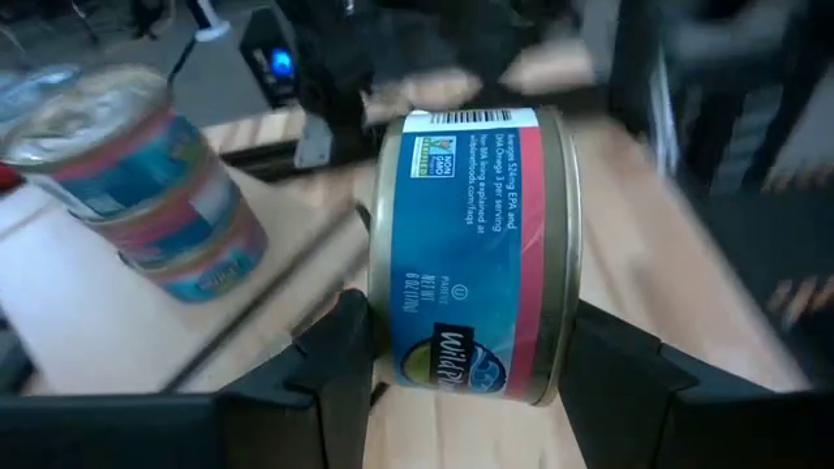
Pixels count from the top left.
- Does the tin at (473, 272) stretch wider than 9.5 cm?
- No.
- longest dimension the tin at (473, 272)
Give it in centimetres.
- 6.7 cm.
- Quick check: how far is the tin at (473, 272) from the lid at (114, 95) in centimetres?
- 23.1 cm.
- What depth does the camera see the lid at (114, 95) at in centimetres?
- 21.8 cm.
